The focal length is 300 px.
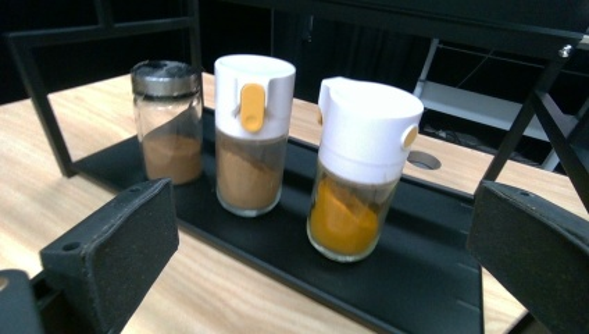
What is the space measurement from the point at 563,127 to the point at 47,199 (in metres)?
0.390

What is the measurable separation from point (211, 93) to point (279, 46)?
1094mm

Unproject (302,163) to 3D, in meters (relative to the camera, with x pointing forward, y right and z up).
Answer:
(0.332, 0.008, 0.004)

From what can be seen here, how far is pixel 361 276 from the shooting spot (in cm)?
21.4

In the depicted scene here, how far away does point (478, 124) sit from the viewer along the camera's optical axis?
201.2cm

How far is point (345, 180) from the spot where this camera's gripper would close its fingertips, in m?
0.077

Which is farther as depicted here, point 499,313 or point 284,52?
point 284,52

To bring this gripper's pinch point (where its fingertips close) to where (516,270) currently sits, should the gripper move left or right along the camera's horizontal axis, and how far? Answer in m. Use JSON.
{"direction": "right", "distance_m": 0.046}

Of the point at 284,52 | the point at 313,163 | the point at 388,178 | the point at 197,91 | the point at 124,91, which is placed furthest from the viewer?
the point at 284,52

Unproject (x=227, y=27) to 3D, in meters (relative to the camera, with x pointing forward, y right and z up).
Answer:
(1.404, -0.314, 0.653)

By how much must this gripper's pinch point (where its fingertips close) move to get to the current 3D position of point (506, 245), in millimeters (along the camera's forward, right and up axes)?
(-36, 45, -13)

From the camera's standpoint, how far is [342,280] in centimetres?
21.0

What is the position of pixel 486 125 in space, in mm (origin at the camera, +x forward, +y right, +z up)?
(1989, 1273, 274)

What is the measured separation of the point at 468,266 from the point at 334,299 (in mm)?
116

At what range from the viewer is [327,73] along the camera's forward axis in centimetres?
225.7

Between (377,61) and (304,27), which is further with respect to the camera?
(377,61)

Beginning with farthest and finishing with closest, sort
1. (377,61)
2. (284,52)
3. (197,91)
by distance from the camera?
1. (377,61)
2. (284,52)
3. (197,91)

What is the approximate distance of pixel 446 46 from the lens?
1767mm

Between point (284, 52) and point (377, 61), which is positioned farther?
point (377, 61)

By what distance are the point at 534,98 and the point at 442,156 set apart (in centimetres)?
16.0

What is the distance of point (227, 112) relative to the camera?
7.68 inches

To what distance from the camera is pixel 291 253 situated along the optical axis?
22.5cm

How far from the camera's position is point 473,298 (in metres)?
0.208

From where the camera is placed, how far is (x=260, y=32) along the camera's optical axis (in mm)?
1373

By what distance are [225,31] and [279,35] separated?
0.255m

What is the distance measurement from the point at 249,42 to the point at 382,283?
1397 mm

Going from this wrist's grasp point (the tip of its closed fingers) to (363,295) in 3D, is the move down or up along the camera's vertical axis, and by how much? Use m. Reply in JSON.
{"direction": "down", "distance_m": 0.079}
